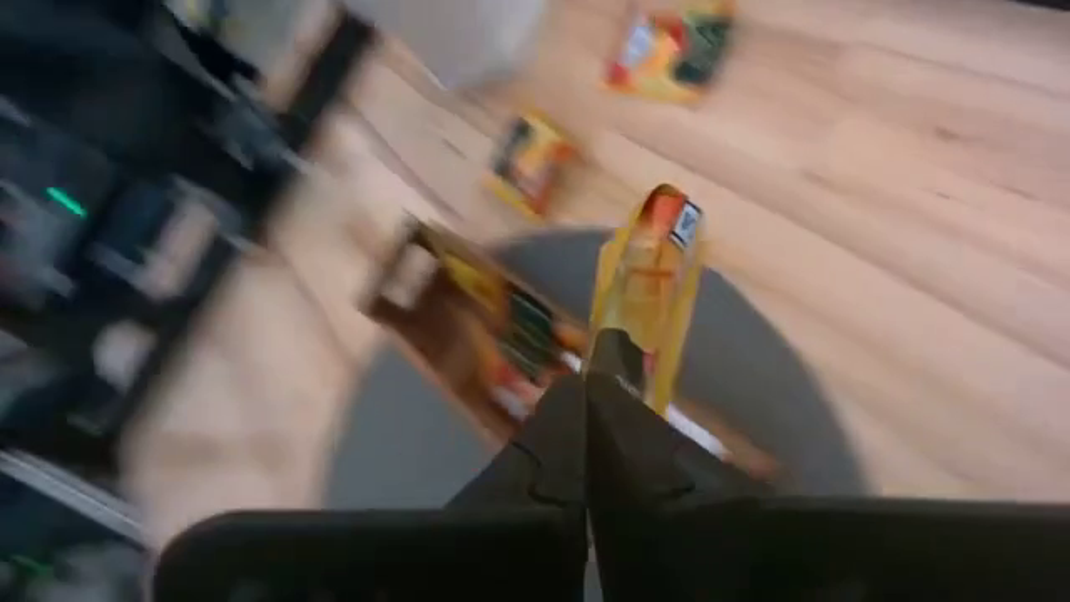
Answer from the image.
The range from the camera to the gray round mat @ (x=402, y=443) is 384mm.
